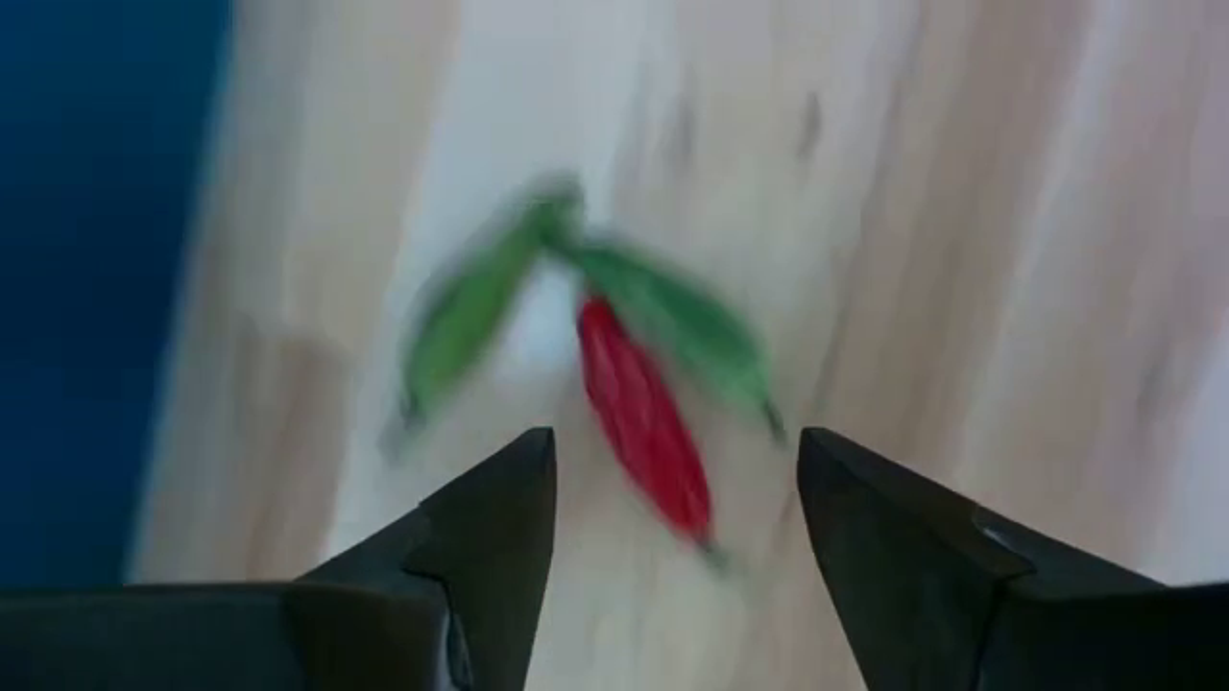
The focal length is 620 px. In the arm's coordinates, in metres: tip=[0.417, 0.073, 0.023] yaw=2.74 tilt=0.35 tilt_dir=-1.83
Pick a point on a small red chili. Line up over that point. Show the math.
Small red chili: at (644, 417)
Going straight down, the gripper lands at: (675, 447)
Error right in the picture: about -0.006 m
Error up in the picture: about 0.006 m
Picture right, in the arm's axes = (cos(yaw), sin(yaw)) = (cos(2.74), sin(2.74)) = (-0.920, 0.391)
Picture up, in the arm's axes = (-sin(yaw), cos(yaw)) = (-0.391, -0.920)
Move = error right * picture right + error up * picture up = -0.006 * (-0.920, 0.391) + 0.006 * (-0.391, -0.920) = (0.003, -0.008) m
Goal = tip + move = (0.417, 0.073) + (0.003, -0.008) = (0.420, 0.065) m
Length of the move = sqrt(0.003^2 + (-0.008)^2) = 0.009 m
Lined up before moving (within 0.02 m)? 0.009 < 0.02, so yes
